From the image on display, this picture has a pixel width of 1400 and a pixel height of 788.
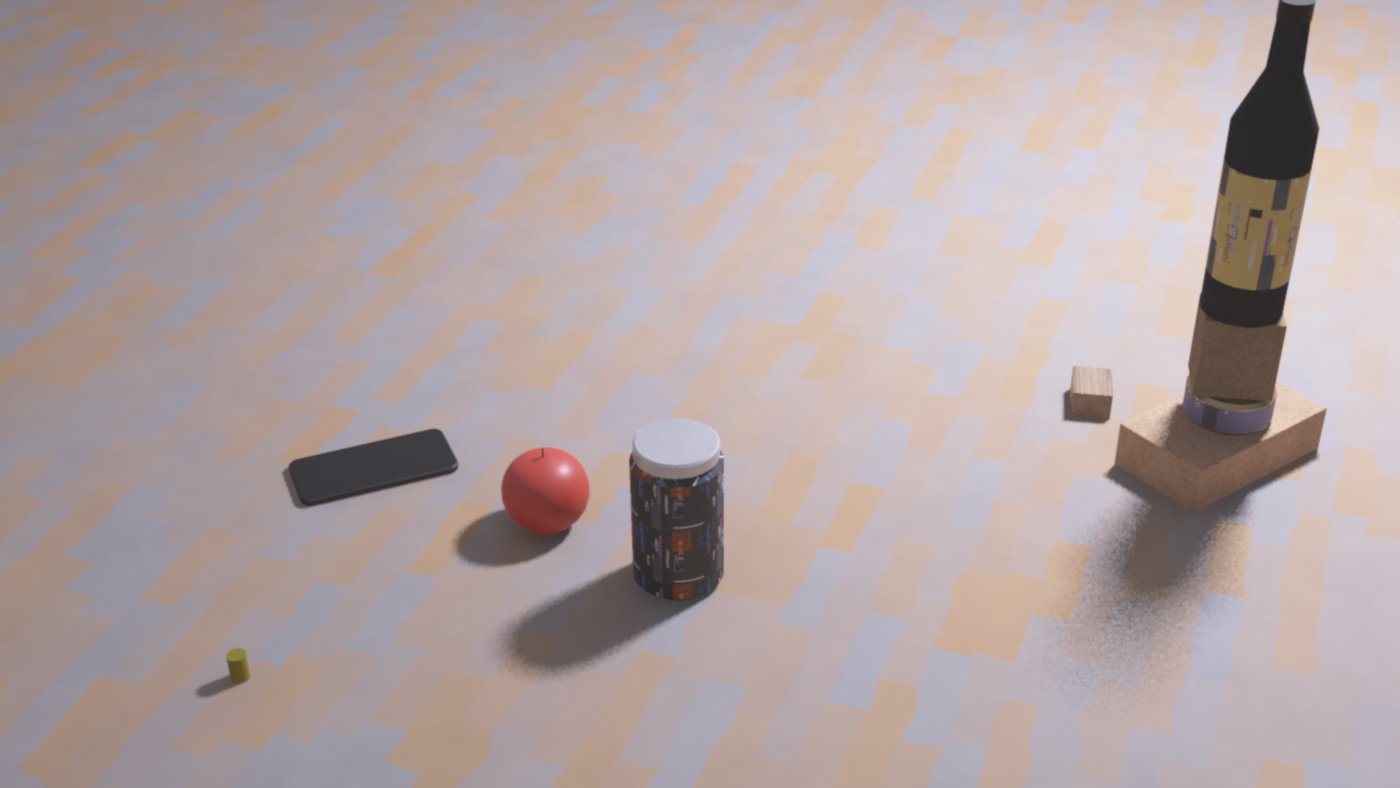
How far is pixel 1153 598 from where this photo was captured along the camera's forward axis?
1.56 m

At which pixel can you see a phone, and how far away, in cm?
(372, 467), 172.1 cm

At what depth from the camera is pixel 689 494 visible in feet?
4.89

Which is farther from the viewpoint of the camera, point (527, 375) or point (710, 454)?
point (527, 375)

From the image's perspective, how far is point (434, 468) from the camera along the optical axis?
1719 mm

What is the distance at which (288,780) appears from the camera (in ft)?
4.52

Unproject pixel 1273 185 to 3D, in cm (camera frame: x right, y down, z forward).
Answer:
(50.2, -18.3, 154.4)

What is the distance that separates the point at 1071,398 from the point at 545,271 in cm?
63.8

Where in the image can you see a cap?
(238,665)

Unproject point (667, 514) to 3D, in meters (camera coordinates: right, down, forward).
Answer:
(-0.028, 0.103, 1.502)

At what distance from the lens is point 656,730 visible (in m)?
1.42

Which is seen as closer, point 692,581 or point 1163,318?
point 692,581

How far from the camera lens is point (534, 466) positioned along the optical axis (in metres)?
1.61

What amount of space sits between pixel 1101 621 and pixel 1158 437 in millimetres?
235

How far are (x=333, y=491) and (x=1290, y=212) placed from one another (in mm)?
919

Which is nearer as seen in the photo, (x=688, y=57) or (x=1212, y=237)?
(x=1212, y=237)

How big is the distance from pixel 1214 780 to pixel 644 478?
1.699ft

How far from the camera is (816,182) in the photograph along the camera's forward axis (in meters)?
2.26

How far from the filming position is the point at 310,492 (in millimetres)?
1687
